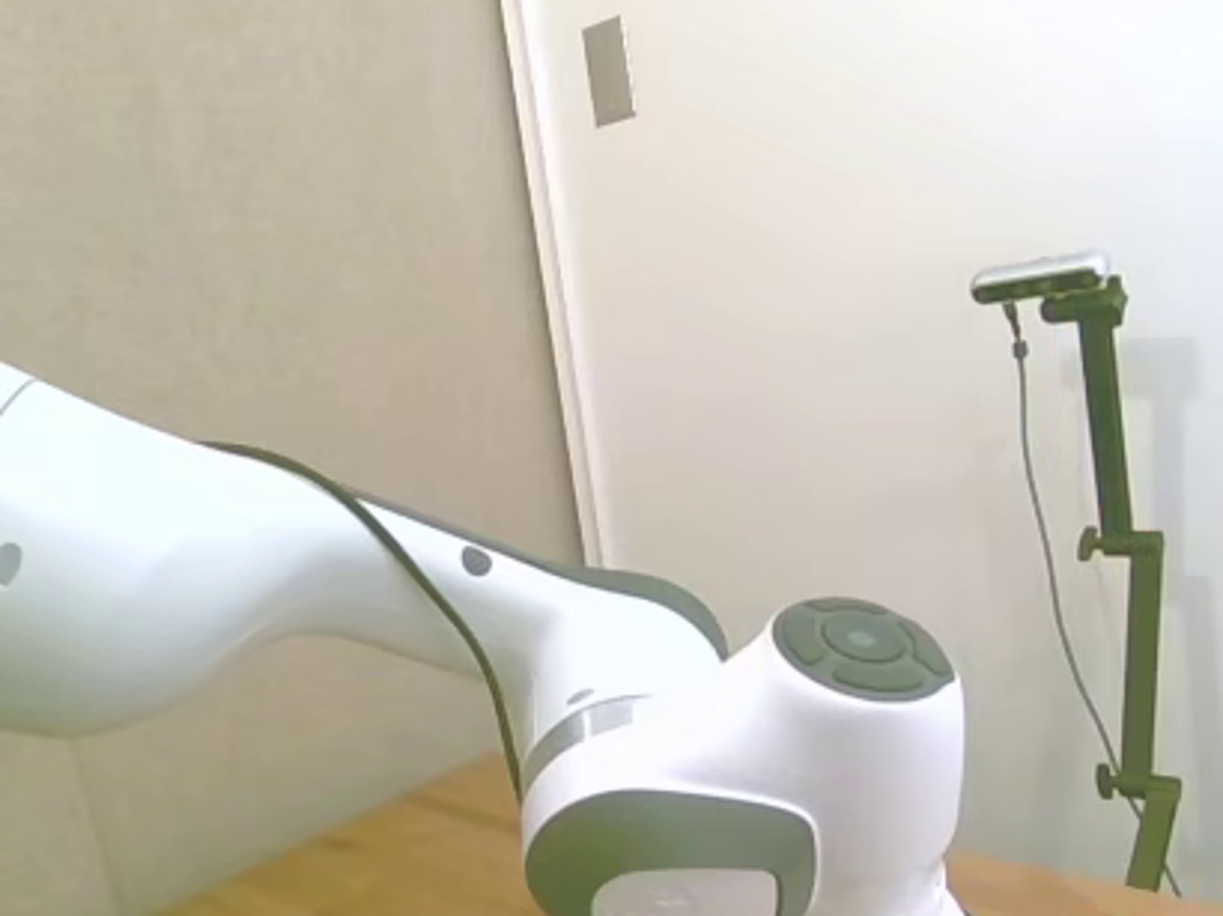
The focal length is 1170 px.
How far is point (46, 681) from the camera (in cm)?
34.3
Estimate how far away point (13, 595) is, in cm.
32.9
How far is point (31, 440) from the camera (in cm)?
33.9
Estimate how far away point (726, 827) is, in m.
0.42
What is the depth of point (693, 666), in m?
0.49
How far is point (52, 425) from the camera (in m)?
0.35
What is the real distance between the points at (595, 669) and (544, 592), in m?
0.05
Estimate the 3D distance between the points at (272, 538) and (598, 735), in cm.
13.7
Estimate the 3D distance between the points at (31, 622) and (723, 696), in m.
0.23
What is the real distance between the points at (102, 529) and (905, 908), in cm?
32.4
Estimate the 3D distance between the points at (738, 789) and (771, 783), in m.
0.01
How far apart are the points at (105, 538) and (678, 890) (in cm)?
22.4
